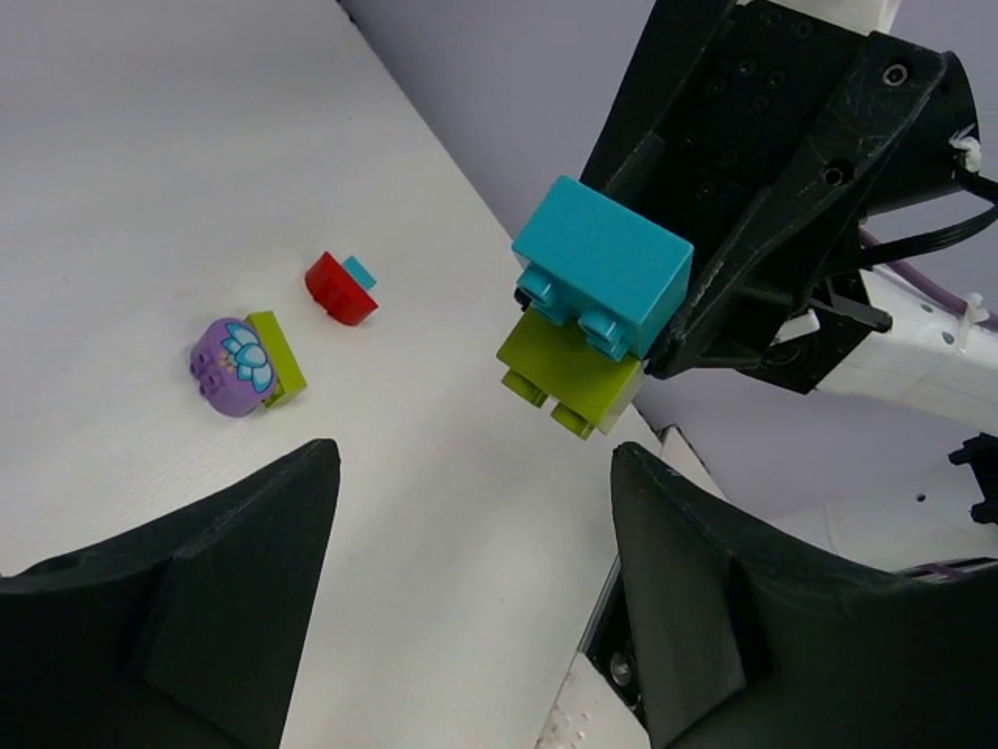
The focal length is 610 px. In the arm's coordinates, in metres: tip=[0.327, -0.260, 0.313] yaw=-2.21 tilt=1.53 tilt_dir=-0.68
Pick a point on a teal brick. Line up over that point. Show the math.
Teal brick: at (604, 266)
Spot straight below the gripper: (470, 453)
Error right in the image ≈ -0.014 m (measured parallel to the ground, though from here the point appears right of the landing spot)
Error up in the image ≈ 0.012 m
Image right, in the arm's axes = (cos(yaw), sin(yaw)) = (cos(-2.21), sin(-2.21)) = (-0.597, -0.803)
Image up, in the arm's axes = (-sin(yaw), cos(yaw)) = (0.803, -0.597)
Move = error right × image right + error up × image up = -0.014 × (-0.597, -0.803) + 0.012 × (0.803, -0.597) = (0.018, 0.004) m
Target = tip + move = (0.327, -0.260) + (0.018, 0.004) = (0.345, -0.256) m
Distance to move = √(0.018² + 0.004²) = 0.018 m
Lined up already (within 0.02 m)? 0.018 < 0.02, so yes
